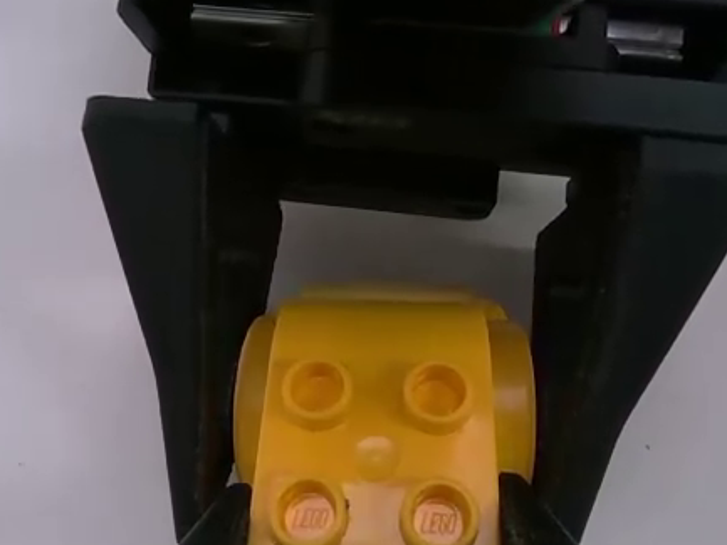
which is nearer, the spot at pixel (301, 277) or the spot at pixel (156, 200)
A. the spot at pixel (301, 277) B. the spot at pixel (156, 200)
B
Can you measure the spot at pixel (286, 307) to the spot at pixel (511, 128)?
A. 2.2 cm B. 4.5 cm C. 9.0 cm
B
distance camera the spot at pixel (286, 307)
A. 23.1 cm B. 10.5 cm
B
Is the gap between the camera and the spot at pixel (511, 128) smaller than 6 cm?
A. No B. Yes
A
Find the depth of the spot at pixel (56, 455).
A. 14.6 cm B. 20.6 cm
A
Can you tell me which is farther away, the spot at pixel (462, 111) or the spot at pixel (148, 537)?
A. the spot at pixel (462, 111) B. the spot at pixel (148, 537)
B
Length of the straight line joining the spot at pixel (56, 455) and the spot at pixel (462, 111)?
A. 50.1 cm B. 24.2 cm C. 103.9 cm D. 11.7 cm
D
